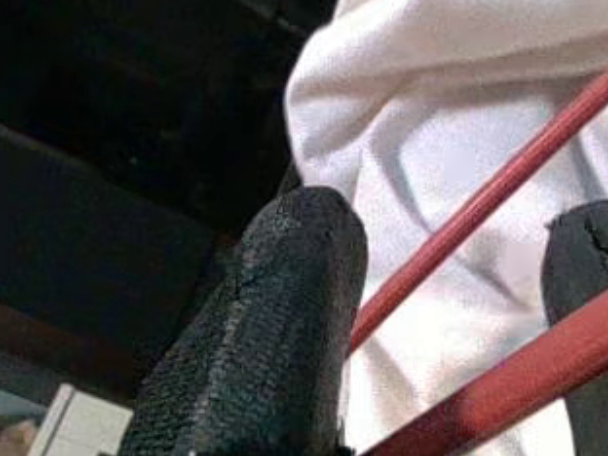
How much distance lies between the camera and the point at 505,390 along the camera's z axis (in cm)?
7.3

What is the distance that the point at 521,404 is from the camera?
0.237 feet

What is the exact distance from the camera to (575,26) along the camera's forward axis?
15.6cm

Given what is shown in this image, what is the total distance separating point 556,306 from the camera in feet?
0.29

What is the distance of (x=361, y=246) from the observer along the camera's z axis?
0.317ft

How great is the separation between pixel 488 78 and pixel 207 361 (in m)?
0.13

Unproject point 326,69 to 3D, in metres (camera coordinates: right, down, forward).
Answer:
(0.006, -0.037, 0.184)

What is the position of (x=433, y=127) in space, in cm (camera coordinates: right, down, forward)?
(3.1, -2.4, 18.5)

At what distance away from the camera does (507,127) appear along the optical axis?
175 mm

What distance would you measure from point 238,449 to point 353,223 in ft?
0.13

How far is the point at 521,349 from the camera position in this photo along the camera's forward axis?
0.241 feet

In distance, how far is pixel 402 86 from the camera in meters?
0.18

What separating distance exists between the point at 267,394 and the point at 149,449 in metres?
0.01

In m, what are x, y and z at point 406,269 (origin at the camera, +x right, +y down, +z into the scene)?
(0.019, 0.008, 0.145)

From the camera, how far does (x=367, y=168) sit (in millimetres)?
192
